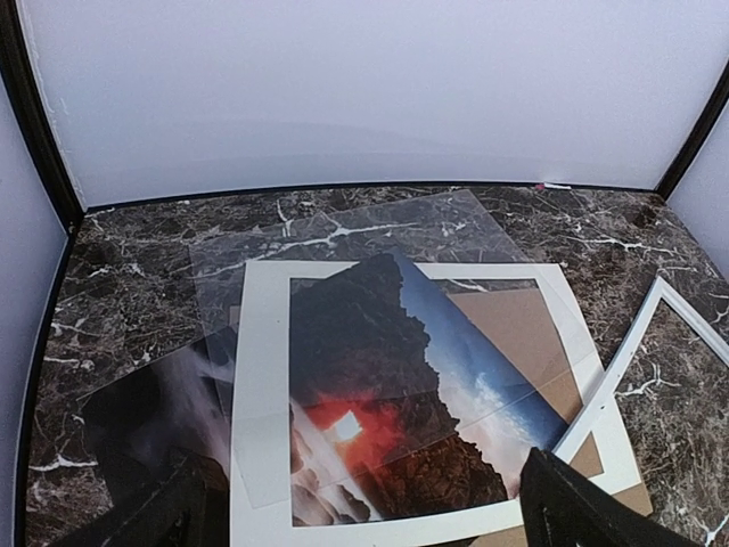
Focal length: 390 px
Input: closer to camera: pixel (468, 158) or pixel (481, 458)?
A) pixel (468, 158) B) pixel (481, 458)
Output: B) pixel (481, 458)
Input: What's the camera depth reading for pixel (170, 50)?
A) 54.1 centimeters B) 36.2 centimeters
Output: B) 36.2 centimeters
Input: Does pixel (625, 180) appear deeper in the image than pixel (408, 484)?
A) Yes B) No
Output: A) Yes
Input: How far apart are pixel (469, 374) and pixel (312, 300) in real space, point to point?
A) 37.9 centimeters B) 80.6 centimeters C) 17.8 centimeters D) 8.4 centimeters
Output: C) 17.8 centimeters
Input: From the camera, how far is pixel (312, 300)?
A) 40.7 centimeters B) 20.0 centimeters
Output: A) 40.7 centimeters
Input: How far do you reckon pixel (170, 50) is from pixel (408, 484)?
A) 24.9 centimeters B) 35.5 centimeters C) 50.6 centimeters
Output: C) 50.6 centimeters
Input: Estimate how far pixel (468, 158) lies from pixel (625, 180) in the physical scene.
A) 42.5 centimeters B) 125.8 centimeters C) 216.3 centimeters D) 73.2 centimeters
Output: A) 42.5 centimeters
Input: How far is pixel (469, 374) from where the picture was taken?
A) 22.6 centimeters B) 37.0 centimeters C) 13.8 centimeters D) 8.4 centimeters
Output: B) 37.0 centimeters
